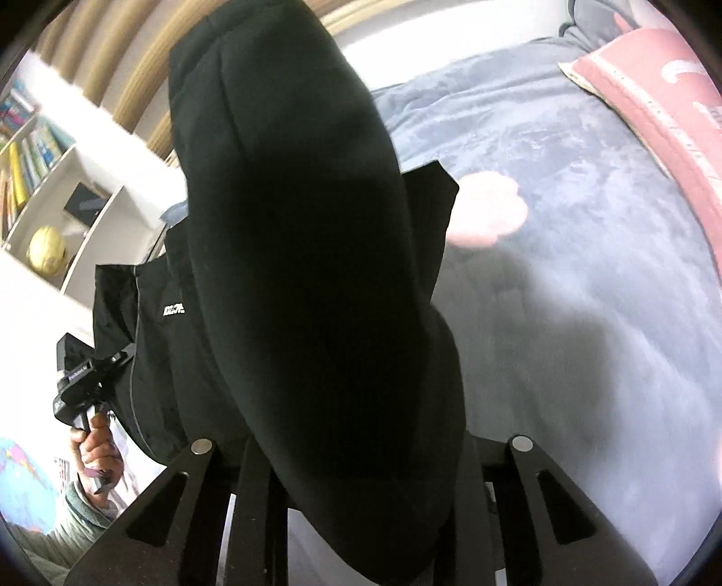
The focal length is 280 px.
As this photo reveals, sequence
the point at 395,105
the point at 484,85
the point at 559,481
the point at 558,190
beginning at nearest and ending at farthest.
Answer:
the point at 559,481 < the point at 558,190 < the point at 484,85 < the point at 395,105

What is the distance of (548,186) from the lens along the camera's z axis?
0.883 ft

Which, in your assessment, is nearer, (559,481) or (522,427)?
(559,481)

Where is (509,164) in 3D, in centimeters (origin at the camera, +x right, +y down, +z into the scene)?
(20.5, -18.8, 31.4)

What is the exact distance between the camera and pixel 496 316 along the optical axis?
258mm

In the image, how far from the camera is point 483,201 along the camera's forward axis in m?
0.319

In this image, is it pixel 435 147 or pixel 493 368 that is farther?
pixel 435 147

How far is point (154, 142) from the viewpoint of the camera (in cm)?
65.4

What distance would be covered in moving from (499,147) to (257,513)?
0.456 meters

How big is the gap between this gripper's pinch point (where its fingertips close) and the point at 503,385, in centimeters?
16.7

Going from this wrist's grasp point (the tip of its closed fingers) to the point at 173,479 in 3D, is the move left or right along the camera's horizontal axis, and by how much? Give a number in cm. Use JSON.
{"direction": "left", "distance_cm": 5.0}

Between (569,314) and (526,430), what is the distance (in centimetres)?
11.6

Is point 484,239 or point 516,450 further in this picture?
point 484,239

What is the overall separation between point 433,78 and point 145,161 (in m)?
1.041

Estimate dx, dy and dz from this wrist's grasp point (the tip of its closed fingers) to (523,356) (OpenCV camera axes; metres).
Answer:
(0.150, 0.016, 0.097)

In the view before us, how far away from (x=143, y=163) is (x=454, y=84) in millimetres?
1101

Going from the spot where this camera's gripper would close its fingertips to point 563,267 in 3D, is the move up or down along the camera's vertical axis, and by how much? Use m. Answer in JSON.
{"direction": "up", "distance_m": 0.070}

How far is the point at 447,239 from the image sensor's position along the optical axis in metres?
0.329

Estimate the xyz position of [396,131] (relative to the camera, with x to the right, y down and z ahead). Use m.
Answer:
(0.069, -0.327, 0.470)

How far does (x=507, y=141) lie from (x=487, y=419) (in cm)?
37.8

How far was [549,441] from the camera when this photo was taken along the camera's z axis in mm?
177

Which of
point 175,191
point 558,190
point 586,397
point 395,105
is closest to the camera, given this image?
point 586,397

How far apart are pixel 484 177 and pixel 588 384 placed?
28.8cm

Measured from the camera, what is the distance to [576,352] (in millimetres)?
196

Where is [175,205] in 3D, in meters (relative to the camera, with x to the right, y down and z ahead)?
(-0.806, -0.414, 0.974)

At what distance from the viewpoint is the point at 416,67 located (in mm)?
499

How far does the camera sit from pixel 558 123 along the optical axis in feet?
0.923
